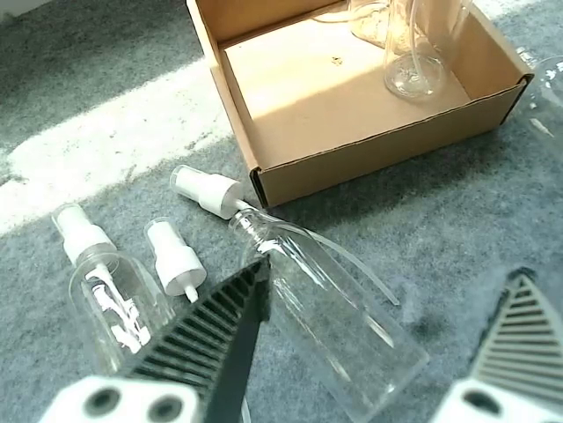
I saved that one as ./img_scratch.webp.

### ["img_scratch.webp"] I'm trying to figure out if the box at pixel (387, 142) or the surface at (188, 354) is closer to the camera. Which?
The surface at (188, 354) is nearer the lens.

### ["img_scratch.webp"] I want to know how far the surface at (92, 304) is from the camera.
It's 21.6 centimetres away.

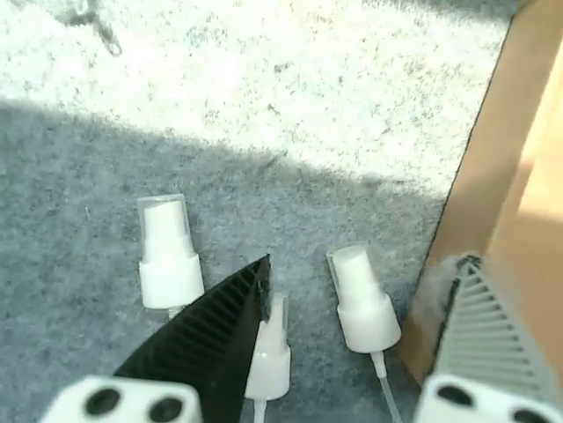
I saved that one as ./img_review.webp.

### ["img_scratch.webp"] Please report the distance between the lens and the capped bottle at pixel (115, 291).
The capped bottle at pixel (115, 291) sits about 21.2 centimetres away.

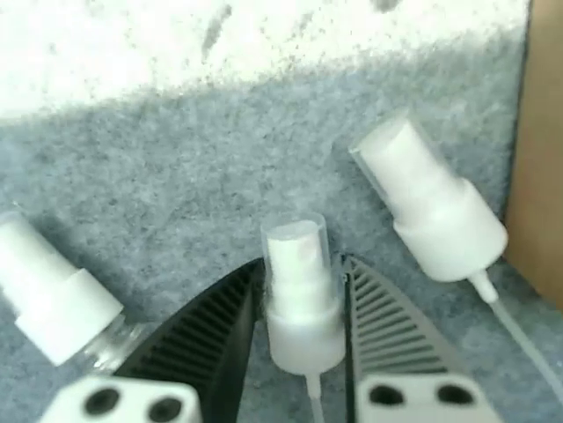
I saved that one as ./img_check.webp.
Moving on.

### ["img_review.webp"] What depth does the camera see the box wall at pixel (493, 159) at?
I'd estimate 14.0 centimetres.

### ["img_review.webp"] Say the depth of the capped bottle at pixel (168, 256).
Around 14.4 centimetres.

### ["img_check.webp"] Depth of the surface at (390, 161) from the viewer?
Its depth is about 11.4 centimetres.

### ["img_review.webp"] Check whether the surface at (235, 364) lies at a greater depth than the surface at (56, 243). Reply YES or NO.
NO.

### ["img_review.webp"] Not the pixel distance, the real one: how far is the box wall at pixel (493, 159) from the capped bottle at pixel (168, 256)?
12.0 centimetres or so.

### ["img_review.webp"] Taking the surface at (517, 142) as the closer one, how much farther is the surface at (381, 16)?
2.9 centimetres.

